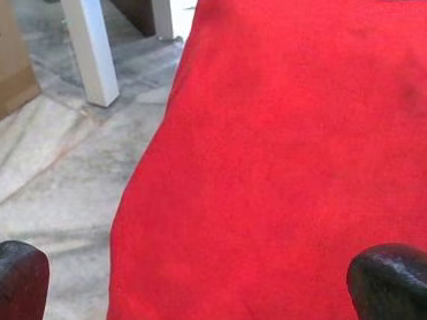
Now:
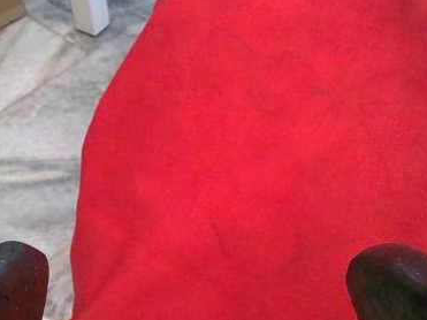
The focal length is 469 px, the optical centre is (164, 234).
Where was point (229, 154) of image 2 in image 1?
[254, 236]
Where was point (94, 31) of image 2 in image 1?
[106, 103]
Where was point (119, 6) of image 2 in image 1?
[127, 77]
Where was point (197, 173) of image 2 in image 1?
[225, 254]
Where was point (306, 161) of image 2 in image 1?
[329, 240]
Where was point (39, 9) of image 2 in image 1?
[52, 87]
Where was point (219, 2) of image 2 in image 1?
[231, 97]
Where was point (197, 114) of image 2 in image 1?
[220, 199]
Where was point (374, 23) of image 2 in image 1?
[380, 112]
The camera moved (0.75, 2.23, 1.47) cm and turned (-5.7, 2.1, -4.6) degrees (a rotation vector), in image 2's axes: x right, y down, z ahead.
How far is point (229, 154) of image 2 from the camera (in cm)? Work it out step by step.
In image 1: (254, 236)
Lens distortion: small
Corrected for the turn = (254, 236) rotated by (5.7, -2.1, 4.6) degrees = (238, 196)
Disparity in y = 196 − 154 = 42 px
Pixels from centre = 196 − 234 = -38 px
Depth = (focal length × move down − pixels from centre × move ahead) ÷ disparity = (469 × 2.23 − (-38) × 1.47) ÷ 42 = (1045.87 − (-55.86)) ÷ 42 = 1101.73 ÷ 42 = 26.2 cm
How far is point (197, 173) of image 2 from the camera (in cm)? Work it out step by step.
In image 1: (225, 254)
Lens distortion: small
Corrected for the turn = (225, 254) rotated by (5.7, -2.1, 4.6) degrees = (208, 211)
Disparity in y = 211 − 173 = 38 px
Pixels from centre = 211 − 234 = -23 px
Depth = (focal length × move down − pixels from centre × move ahead) ÷ disparity = (469 × 2.23 − (-23) × 1.47) ÷ 38 = (1045.87 − (-33.81)) ÷ 38 = 1079.68 ÷ 38 = 28.4 cm
